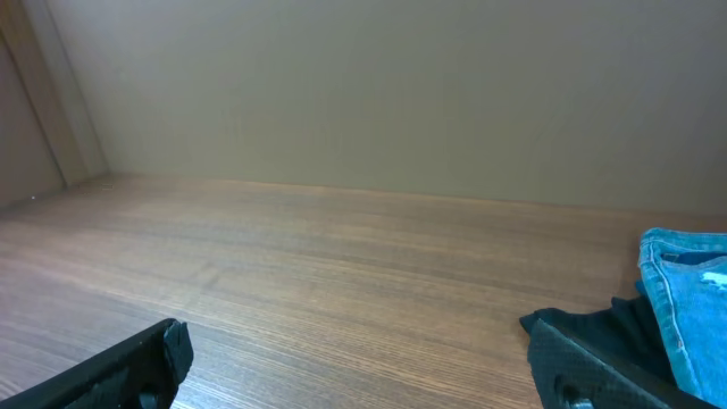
| the dark cloth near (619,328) left or right of hand | Right. |
| jaw tip to the light blue denim jeans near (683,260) distance | 440mm. |
| tool tip to the dark cloth along axis | 179mm. |
